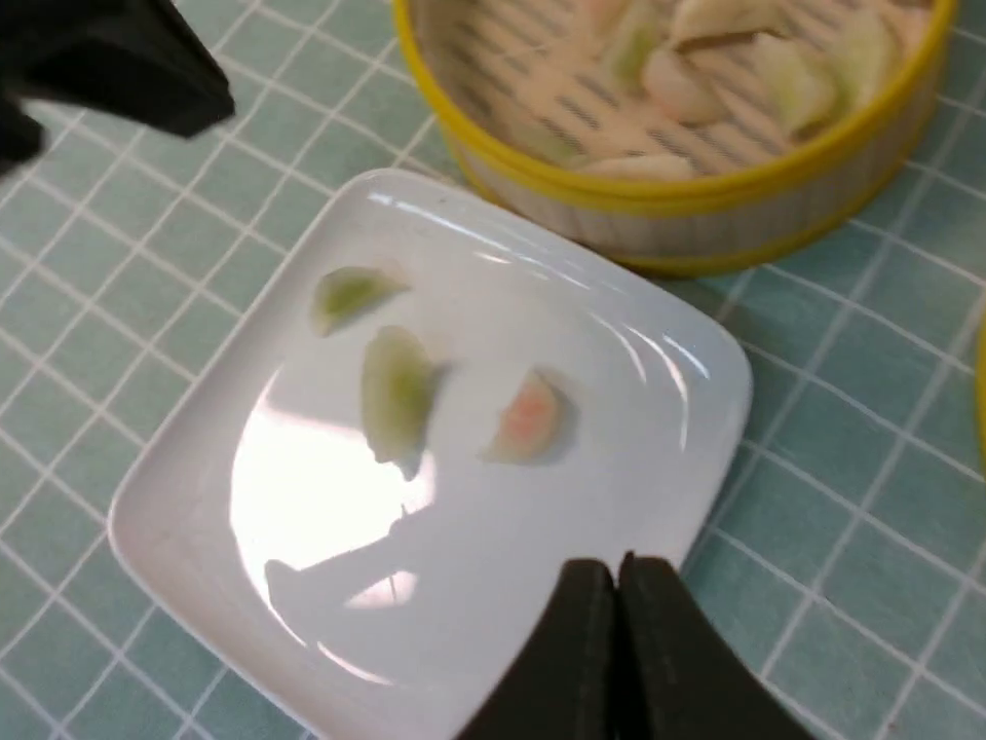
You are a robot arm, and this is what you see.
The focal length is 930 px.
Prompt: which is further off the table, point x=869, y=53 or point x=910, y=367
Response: Point x=869, y=53 is higher.

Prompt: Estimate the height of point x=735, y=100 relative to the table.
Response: Its height is 3.0 cm.

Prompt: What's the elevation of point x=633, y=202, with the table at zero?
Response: It's 6.3 cm up.

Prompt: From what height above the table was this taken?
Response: It's 39.7 cm up.

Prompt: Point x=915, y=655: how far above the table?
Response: It's 0.0 cm up.

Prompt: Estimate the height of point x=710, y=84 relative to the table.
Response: Its height is 2.9 cm.

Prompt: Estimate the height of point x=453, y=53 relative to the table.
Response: Its height is 3.5 cm.

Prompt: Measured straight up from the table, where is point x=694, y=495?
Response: It's 1.8 cm up.

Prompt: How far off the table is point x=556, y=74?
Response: Its height is 2.5 cm.

